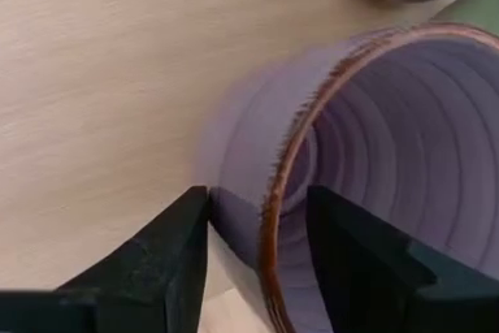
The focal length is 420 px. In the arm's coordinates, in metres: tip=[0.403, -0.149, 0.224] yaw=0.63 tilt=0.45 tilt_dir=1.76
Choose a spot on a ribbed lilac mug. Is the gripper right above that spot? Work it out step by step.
Ribbed lilac mug: pixel (420, 164)
Where the gripper would land: (207, 178)
Error right in the image ≈ 0.056 m
Error up in the image ≈ 0.009 m
Image right, in the arm's axes = (cos(yaw), sin(yaw)) = (cos(0.63), sin(0.63)) = (0.808, 0.589)
Image up, in the arm's axes = (-sin(yaw), cos(yaw)) = (-0.589, 0.808)
Move = error right × image right + error up × image up = 0.056 × (0.808, 0.589) + 0.009 × (-0.589, 0.808) = (0.040, 0.040) m
New position = tip + move = (0.403, -0.149) + (0.040, 0.040) = (0.443, -0.109) m
Length of the move = √(0.040² + 0.040²) = 0.057 m
Lined up (within 0.02 m)? 0.057 ≥ 0.02, so no
